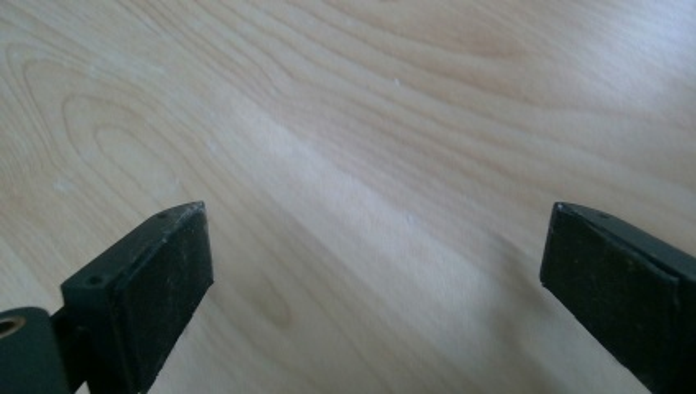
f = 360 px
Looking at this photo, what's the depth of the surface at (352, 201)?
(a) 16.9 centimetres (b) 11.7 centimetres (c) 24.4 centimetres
(b) 11.7 centimetres
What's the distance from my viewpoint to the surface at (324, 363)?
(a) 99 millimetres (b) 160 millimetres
(a) 99 millimetres
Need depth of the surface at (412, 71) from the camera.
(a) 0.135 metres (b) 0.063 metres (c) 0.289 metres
(a) 0.135 metres
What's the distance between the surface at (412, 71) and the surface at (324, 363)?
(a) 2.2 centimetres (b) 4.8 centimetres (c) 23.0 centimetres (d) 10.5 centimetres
(d) 10.5 centimetres
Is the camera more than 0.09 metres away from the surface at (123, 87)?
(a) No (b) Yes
(b) Yes
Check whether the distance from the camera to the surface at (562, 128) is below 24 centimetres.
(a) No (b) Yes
(b) Yes
